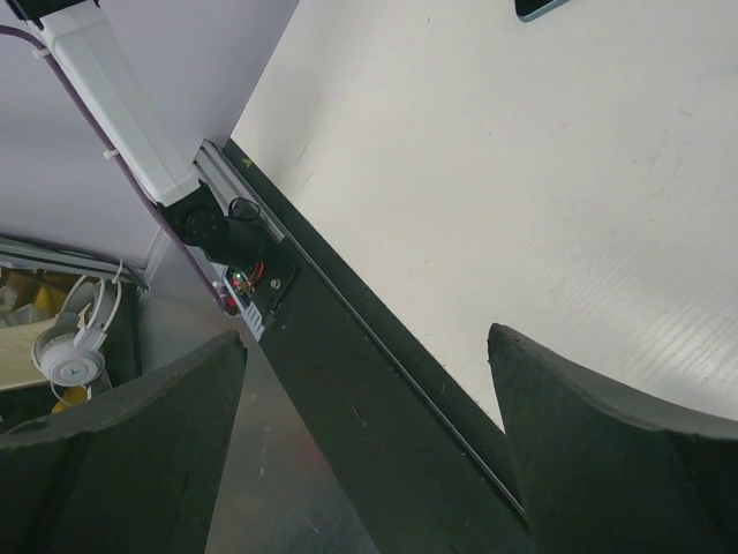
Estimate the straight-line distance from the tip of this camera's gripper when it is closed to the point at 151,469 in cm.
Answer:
7.8

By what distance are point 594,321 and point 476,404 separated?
4.63 inches

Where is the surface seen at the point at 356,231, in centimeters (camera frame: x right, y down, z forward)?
(-1.5, -5.8, 51.2)

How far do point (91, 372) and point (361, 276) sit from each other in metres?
0.640

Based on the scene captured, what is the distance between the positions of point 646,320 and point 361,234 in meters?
0.292

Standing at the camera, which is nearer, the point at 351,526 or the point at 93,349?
the point at 351,526

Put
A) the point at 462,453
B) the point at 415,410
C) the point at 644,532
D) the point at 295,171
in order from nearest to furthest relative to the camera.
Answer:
1. the point at 644,532
2. the point at 462,453
3. the point at 415,410
4. the point at 295,171

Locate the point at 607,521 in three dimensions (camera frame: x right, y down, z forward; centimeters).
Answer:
(4.0, 4.0, 7.6)

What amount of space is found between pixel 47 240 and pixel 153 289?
18.6cm

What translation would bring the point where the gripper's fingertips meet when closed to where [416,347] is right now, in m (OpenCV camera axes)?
(0.046, 0.045, 0.282)

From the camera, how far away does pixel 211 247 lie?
0.549m

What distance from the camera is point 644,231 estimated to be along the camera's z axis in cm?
31.9

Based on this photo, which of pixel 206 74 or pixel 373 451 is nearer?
pixel 373 451

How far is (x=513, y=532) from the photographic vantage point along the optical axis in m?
0.337

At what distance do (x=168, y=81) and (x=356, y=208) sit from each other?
1.458 feet

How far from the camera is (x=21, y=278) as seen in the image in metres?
2.795

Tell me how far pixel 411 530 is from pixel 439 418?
0.326 feet

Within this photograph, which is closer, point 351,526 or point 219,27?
point 351,526

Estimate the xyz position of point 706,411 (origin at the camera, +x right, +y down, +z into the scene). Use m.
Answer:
(0.209, 0.080, 0.277)

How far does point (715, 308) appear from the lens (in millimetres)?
283

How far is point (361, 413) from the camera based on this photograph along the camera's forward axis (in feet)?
1.481

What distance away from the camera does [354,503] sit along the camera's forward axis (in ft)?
1.429

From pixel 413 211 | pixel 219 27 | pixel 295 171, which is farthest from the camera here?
pixel 219 27

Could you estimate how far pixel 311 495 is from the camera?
0.476 m

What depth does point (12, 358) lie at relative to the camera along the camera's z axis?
7.155 ft

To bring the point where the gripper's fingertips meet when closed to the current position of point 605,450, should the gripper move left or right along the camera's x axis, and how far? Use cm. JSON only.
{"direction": "right", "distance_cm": 4.1}

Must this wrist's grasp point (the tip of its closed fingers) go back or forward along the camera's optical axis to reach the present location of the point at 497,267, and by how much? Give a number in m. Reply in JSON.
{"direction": "forward", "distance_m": 0.239}
